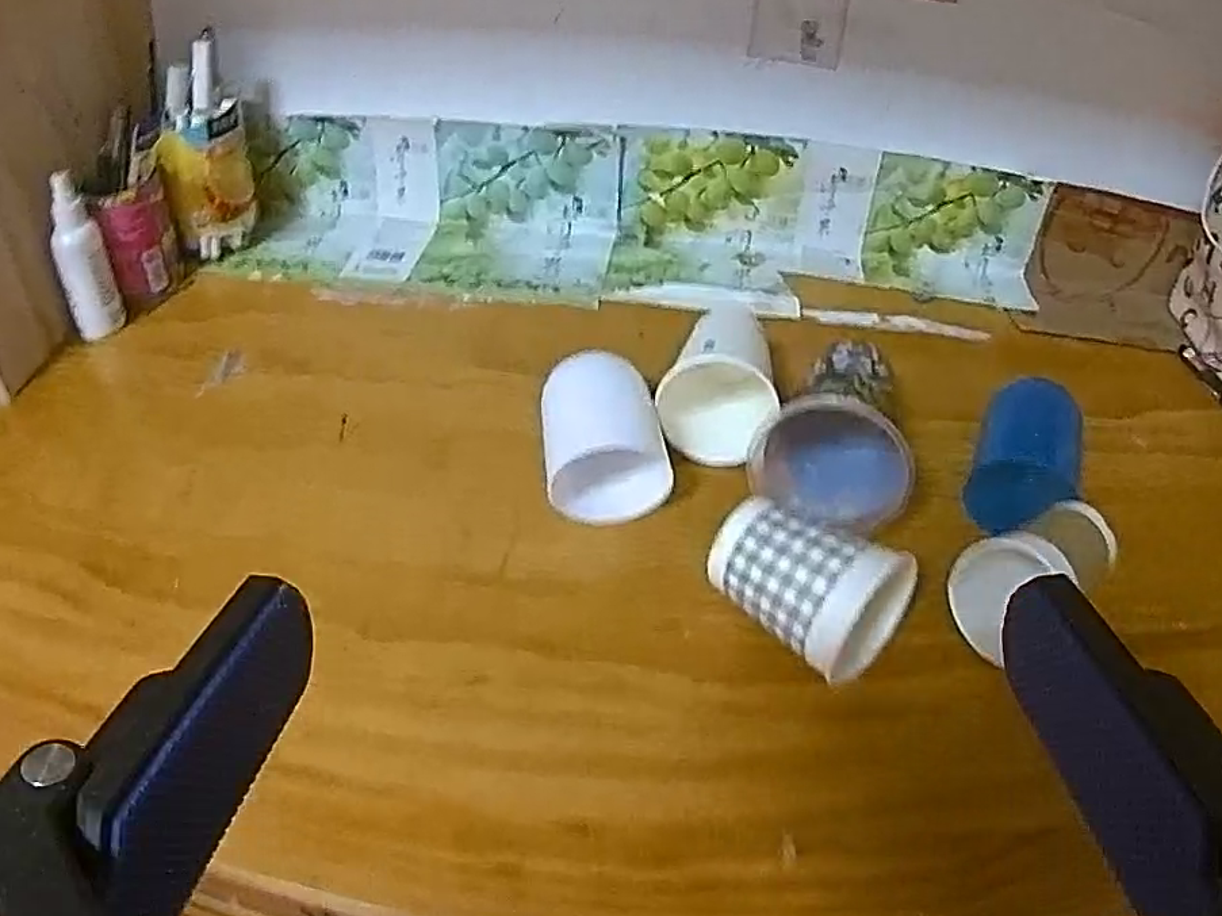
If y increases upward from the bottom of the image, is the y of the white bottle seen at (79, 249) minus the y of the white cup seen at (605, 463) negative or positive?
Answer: Positive
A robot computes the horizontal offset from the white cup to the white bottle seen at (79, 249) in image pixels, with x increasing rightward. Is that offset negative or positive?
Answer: Negative
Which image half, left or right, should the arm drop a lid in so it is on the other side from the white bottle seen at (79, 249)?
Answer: Right
